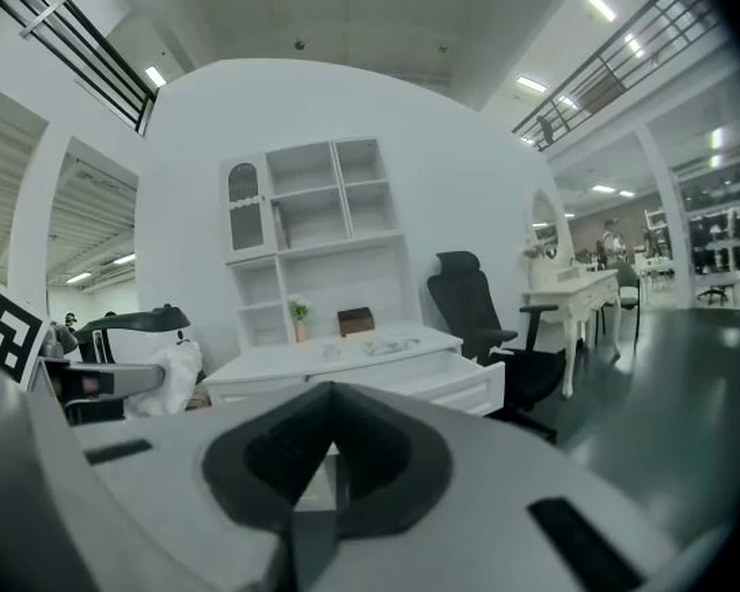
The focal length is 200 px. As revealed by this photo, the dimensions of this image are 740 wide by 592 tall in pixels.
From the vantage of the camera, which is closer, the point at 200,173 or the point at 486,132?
the point at 200,173

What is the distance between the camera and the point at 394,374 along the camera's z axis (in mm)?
765

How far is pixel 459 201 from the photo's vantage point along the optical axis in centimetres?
137.4

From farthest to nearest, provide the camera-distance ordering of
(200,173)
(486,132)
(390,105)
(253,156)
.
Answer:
1. (486,132)
2. (390,105)
3. (200,173)
4. (253,156)

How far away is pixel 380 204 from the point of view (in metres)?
1.265

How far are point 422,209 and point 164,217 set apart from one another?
1.846 m

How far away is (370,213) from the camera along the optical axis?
1.264m

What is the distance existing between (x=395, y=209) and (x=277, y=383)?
0.992m

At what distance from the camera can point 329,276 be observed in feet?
4.026

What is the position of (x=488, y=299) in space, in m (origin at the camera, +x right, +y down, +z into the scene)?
(0.811, 0.029, 1.332)

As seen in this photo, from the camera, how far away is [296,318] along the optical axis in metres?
1.087

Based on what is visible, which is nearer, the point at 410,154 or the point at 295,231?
the point at 295,231

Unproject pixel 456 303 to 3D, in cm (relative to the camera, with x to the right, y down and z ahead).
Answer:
(53.3, 4.8, 122.8)

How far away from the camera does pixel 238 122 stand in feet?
3.388

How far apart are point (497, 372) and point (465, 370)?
154 millimetres

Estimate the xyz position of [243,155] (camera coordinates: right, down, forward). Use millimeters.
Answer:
(-705, -808, 885)

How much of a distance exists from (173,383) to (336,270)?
112.1 centimetres

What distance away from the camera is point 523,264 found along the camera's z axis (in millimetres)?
1514

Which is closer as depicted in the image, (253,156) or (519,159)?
(253,156)

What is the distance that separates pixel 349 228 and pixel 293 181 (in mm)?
573

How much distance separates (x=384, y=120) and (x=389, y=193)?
75.8 centimetres

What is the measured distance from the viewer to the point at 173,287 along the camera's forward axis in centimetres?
102.4

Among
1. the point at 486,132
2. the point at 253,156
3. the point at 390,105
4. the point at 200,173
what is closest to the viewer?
the point at 253,156
